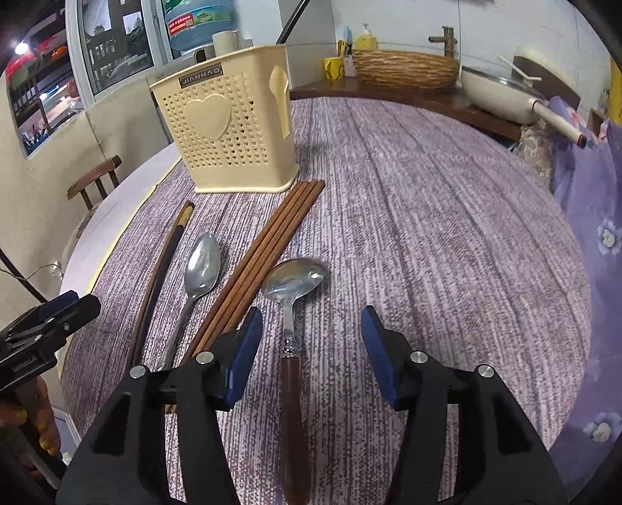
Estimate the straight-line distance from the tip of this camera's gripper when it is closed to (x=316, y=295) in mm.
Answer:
34

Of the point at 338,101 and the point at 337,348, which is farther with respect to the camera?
the point at 338,101

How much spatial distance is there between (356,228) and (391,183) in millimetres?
82

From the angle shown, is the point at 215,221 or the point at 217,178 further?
the point at 217,178

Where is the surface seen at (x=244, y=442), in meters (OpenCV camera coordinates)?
(-0.038, 0.109, 0.099)

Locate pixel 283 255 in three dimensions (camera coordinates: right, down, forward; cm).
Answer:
(-2.3, 0.4, 19.1)

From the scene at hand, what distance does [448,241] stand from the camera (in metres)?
0.180

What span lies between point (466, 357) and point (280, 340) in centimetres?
12.0

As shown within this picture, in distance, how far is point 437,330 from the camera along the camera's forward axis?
5.19 inches

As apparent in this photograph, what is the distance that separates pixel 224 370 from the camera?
7.2cm

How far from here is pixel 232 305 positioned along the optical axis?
0.523ft

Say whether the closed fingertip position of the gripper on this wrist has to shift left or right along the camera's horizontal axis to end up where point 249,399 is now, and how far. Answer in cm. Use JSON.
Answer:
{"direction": "left", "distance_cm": 3.8}

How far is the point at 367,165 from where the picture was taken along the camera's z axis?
0.270 m

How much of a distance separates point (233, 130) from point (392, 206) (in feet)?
0.561

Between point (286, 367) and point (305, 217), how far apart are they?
0.133 meters

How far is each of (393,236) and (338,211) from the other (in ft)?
0.187

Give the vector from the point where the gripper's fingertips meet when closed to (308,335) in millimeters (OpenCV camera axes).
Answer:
(-3, 16, 14)

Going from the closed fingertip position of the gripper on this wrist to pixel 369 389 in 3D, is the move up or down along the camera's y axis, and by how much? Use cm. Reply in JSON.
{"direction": "down", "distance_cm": 4.2}

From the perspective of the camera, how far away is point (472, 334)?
124 millimetres

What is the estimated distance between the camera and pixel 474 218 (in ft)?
0.632

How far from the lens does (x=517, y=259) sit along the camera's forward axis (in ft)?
0.509

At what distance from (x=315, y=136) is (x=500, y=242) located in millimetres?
303

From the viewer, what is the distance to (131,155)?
723 millimetres

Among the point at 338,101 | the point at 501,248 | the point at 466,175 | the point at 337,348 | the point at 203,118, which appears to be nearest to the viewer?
the point at 337,348

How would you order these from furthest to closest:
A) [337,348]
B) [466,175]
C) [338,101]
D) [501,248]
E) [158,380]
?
[338,101] → [466,175] → [501,248] → [337,348] → [158,380]

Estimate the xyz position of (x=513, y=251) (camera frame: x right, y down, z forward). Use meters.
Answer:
(0.185, 0.001, 0.162)

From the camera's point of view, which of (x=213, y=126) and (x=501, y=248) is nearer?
(x=501, y=248)
